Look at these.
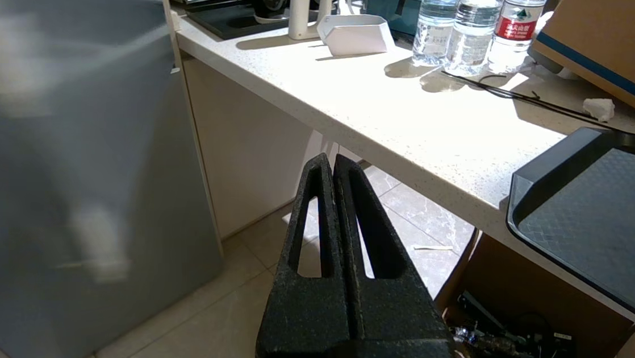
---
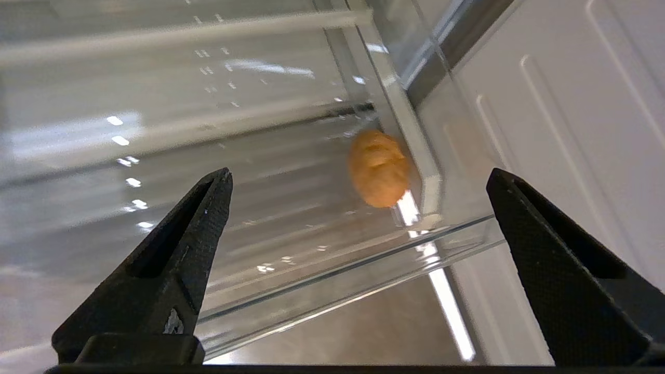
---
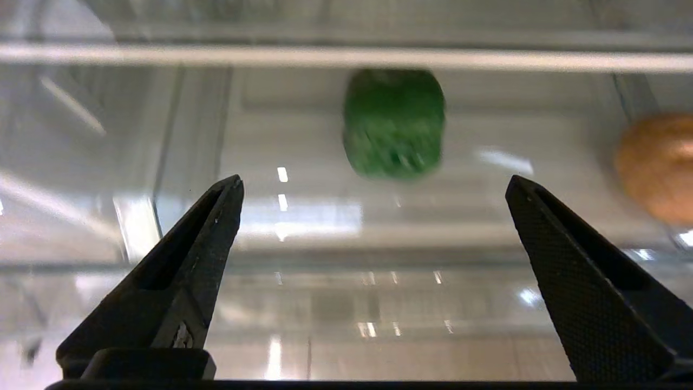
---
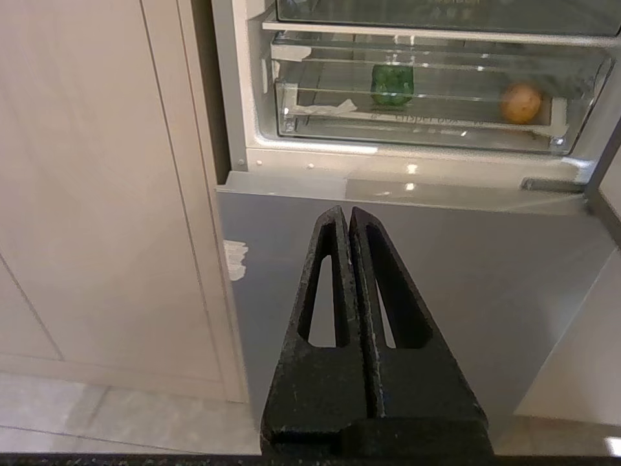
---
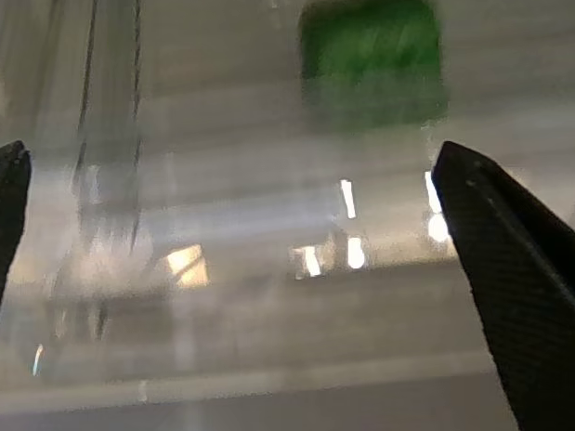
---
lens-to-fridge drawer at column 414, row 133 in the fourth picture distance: 0.65 metres
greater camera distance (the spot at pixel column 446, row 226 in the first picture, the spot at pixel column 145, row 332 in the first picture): the spot at pixel column 446, row 226 in the first picture
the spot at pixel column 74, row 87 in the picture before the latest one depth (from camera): 0.65 metres
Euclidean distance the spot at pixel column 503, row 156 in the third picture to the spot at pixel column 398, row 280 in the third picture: 0.14 metres
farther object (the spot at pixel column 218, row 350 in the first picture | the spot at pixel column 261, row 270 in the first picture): the spot at pixel column 261, row 270 in the first picture
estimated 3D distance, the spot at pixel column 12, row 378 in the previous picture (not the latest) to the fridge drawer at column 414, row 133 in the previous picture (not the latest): 1.38 metres
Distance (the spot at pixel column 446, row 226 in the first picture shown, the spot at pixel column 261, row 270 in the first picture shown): 0.76 metres
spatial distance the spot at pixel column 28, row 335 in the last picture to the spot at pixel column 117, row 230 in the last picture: 0.08 metres
